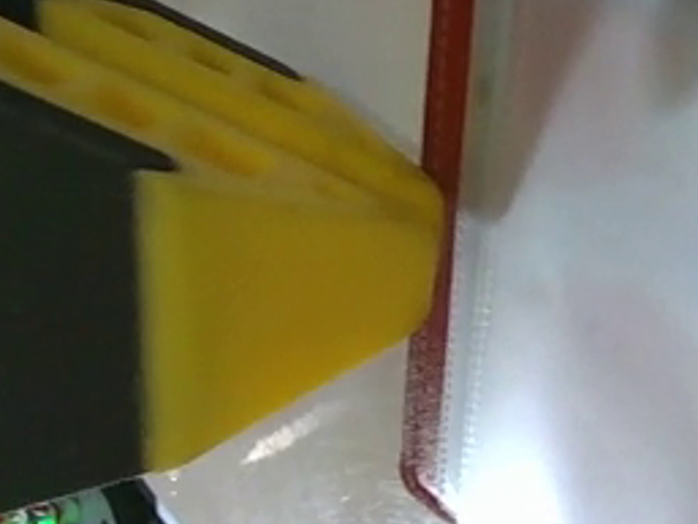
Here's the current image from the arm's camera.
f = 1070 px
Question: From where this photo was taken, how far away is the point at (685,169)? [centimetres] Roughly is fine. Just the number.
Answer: 12

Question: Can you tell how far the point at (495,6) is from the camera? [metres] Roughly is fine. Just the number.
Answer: 0.15

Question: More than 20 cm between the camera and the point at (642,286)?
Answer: no

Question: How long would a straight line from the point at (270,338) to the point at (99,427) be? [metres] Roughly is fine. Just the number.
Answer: 0.02

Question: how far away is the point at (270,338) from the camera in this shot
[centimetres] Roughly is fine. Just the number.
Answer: 13

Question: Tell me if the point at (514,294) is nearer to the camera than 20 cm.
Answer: yes

